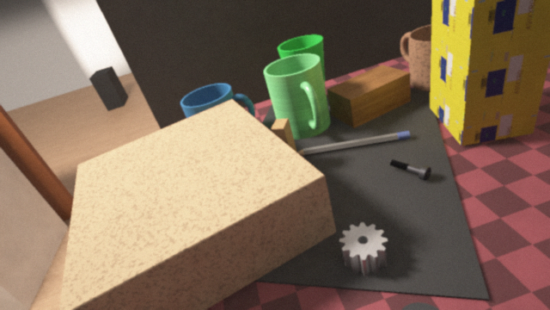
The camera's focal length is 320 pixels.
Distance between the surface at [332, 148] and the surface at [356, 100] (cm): 7.7
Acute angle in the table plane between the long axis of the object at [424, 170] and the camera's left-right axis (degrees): 47
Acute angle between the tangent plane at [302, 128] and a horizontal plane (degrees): 90
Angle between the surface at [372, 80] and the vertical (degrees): 90
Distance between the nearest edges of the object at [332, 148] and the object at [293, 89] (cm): 2.3
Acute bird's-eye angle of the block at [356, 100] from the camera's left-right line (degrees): 25
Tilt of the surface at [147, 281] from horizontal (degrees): 90
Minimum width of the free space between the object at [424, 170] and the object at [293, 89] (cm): 10.1
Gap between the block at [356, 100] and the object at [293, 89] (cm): 0.6
